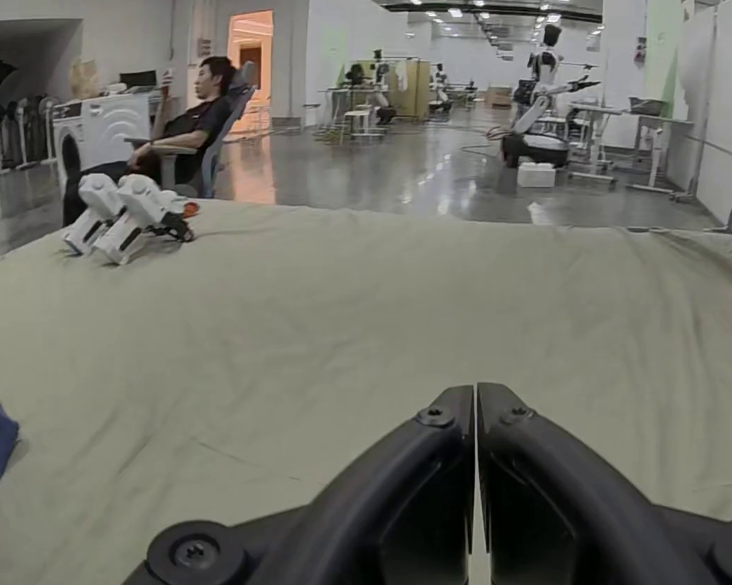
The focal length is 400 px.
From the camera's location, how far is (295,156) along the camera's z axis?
480.4 centimetres

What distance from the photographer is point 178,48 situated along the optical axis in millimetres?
6192

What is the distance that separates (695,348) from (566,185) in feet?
10.514

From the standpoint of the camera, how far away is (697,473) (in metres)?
0.280

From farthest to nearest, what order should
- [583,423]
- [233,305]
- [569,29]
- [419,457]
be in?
[569,29] > [233,305] > [583,423] > [419,457]

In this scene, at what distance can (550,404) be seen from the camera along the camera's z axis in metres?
0.416

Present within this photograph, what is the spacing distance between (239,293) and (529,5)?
756.6 centimetres

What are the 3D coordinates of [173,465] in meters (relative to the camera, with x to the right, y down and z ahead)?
(-0.210, 0.184, 0.378)

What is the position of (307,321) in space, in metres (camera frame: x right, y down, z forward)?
(-0.090, 0.045, 0.613)

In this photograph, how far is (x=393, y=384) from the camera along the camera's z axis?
0.481m

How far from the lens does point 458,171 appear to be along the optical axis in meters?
3.768

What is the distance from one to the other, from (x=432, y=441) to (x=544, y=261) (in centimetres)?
74.8

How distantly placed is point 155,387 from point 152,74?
786.0cm

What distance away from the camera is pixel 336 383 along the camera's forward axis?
49.0cm

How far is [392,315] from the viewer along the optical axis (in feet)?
2.018

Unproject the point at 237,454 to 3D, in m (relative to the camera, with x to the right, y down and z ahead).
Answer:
(-0.141, 0.169, 0.396)

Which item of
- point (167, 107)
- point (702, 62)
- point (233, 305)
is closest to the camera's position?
point (233, 305)

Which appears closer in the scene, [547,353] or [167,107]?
[547,353]

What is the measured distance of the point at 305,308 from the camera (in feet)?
2.124

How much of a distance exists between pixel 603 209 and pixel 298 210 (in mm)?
2415

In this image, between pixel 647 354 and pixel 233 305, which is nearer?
pixel 647 354

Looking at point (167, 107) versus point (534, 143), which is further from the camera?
point (534, 143)

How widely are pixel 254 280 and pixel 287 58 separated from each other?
22.679 feet
